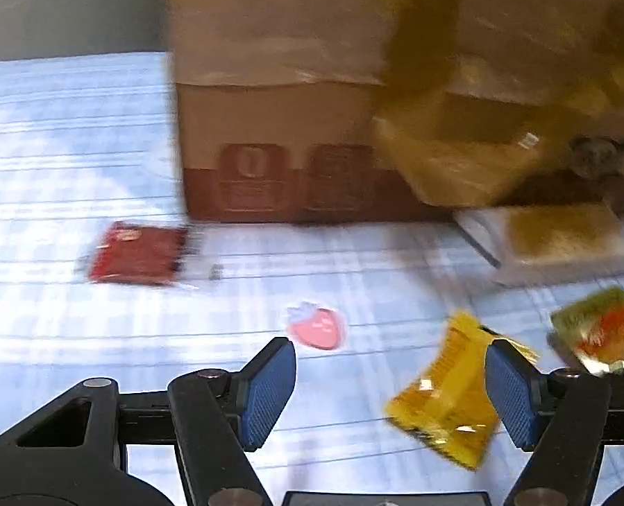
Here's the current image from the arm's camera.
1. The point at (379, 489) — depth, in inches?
7.2 in
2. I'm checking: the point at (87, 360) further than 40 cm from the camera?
No
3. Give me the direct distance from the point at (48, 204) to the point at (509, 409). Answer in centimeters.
27.7 cm
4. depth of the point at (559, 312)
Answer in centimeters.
23.5 cm
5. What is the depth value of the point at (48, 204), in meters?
0.284 m
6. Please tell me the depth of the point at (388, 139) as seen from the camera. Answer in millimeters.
228 mm
